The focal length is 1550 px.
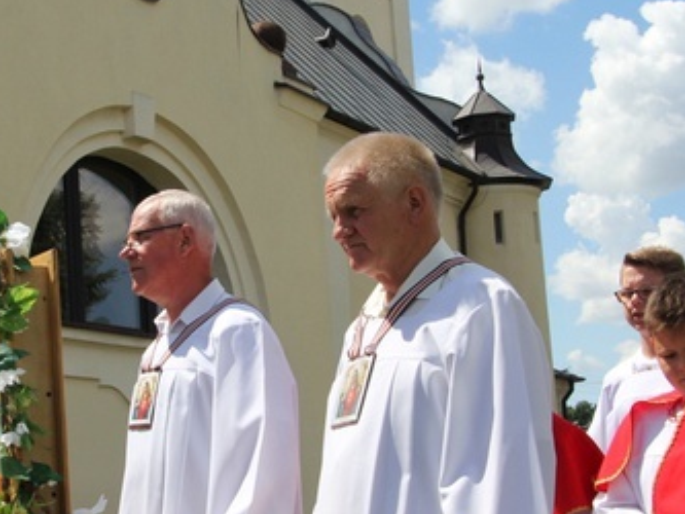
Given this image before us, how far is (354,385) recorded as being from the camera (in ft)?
14.4

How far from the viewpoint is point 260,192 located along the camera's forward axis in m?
16.3

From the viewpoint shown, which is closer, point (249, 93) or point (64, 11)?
point (64, 11)

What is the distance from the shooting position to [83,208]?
14369 millimetres

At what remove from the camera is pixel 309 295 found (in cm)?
1695

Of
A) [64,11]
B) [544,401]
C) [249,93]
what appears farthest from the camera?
[249,93]

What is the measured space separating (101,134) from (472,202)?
10625 millimetres

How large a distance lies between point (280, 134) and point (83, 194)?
311 centimetres

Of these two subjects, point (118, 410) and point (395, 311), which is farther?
point (118, 410)

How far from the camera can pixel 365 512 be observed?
4.18 metres

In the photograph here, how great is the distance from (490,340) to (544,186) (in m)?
20.0

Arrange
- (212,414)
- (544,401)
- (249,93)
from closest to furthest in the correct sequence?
(544,401), (212,414), (249,93)

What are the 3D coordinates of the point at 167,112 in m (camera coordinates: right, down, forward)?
(-1.69, -1.40, 14.97)

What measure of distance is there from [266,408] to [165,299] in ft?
2.25

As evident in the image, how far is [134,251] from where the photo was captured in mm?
5589

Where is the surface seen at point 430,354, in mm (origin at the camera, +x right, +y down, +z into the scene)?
(236, 263, 4209)

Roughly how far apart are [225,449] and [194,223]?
0.89 meters

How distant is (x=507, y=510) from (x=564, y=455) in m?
1.86

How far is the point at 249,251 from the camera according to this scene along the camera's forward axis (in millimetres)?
16119

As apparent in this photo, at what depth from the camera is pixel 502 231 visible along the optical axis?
23.7 meters

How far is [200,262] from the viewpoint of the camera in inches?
221

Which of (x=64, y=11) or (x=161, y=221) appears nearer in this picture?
(x=161, y=221)

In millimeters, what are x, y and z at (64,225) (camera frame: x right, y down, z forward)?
(-2550, -297, 14131)
